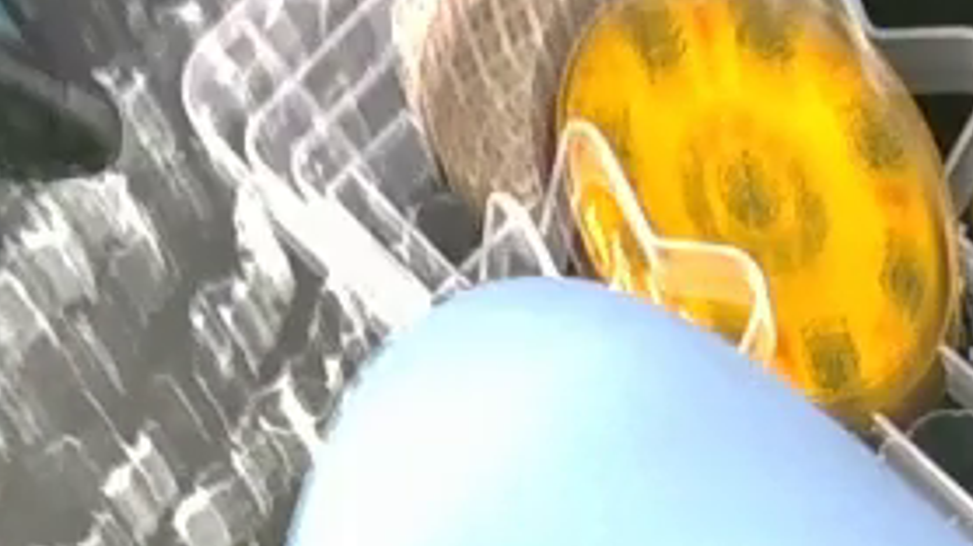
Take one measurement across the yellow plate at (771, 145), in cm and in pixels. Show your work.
Real size ≈ 13.3 cm
Edges: (571, 56), (957, 283)
Apparent size = √((957 − 571)² + (283 − 56)²) = 448 px
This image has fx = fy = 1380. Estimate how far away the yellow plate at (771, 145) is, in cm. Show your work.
Depth = focal length × real size ÷ apparent size = 1380 × 13.3 ÷ 448 = 41.0 cm
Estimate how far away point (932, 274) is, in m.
0.368
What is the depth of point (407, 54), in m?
0.436
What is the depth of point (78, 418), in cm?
57.8
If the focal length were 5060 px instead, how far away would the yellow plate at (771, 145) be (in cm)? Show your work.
Depth = focal length × real size ÷ apparent size = 5060 × 13.3 ÷ 448 = 150.2 cm
